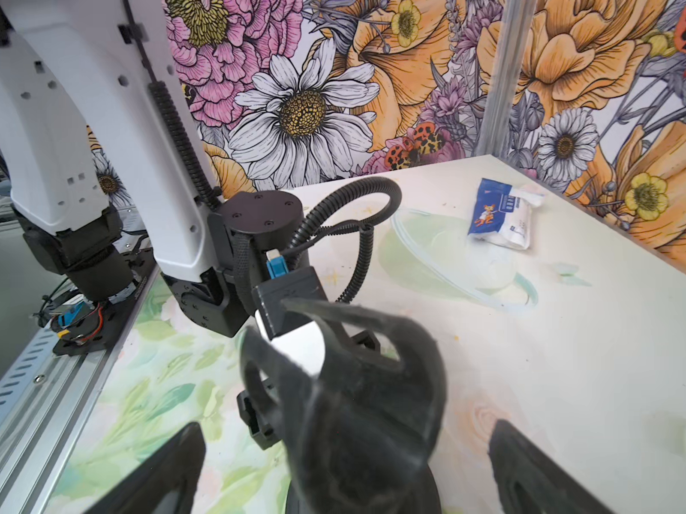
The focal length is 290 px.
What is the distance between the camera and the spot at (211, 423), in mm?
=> About 270 mm.
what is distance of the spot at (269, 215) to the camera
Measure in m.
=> 0.215 m from the camera.
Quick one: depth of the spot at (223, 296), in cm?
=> Roughly 25.9 cm from the viewpoint.
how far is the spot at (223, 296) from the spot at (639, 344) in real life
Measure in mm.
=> The distance is about 420 mm.
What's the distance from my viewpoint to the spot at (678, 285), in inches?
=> 13.6 in from the camera.
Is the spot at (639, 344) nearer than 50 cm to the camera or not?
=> yes
